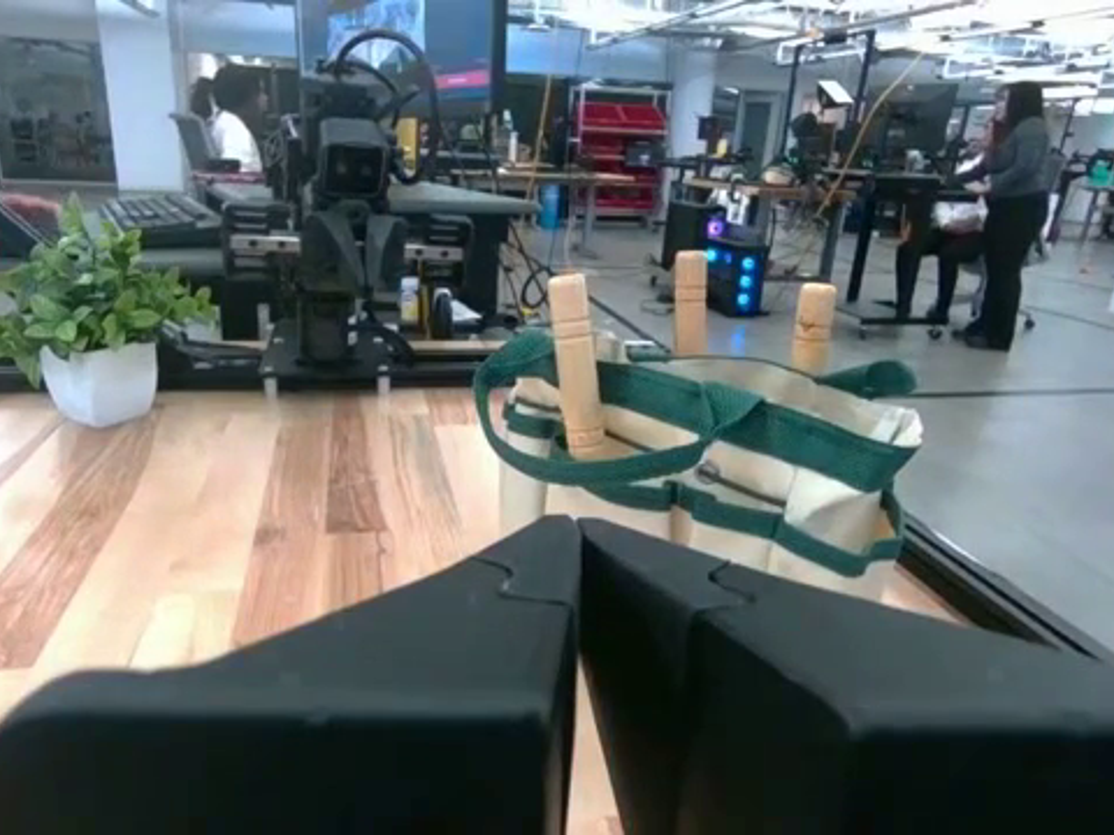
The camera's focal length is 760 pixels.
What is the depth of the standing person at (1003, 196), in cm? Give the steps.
True size ≈ 152.6 cm
Endpoints: (1003, 89), (1003, 349)
Size in the image = 349 - 89 = 260 px
Distance from the camera = focal length × true size / size in the image = 760 × 152.6 / 260 = 446.1 cm
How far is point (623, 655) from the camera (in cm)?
7.9
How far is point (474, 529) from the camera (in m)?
0.498
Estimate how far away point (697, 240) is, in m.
5.348
